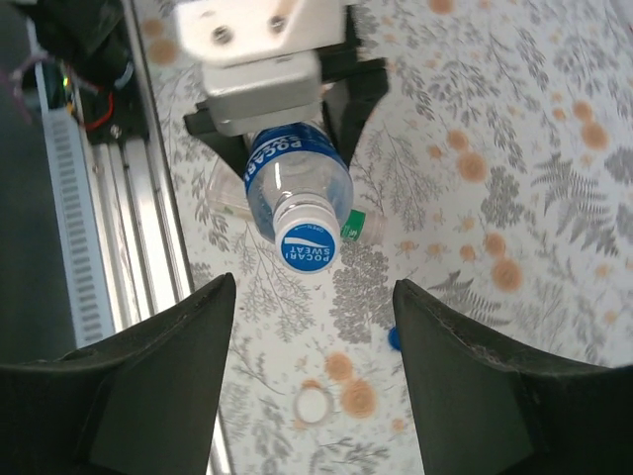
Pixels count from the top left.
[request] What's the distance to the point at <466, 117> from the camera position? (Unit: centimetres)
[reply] The depth is 53.2 centimetres.
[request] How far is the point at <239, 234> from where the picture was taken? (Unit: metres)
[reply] It's 0.465 metres away.
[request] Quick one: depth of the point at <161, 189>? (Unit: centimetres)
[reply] Around 47.0 centimetres.
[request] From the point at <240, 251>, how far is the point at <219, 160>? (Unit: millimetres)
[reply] About 118 millimetres.
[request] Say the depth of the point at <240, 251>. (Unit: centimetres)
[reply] Looks like 46.1 centimetres.
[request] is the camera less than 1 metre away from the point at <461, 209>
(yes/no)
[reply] Yes.
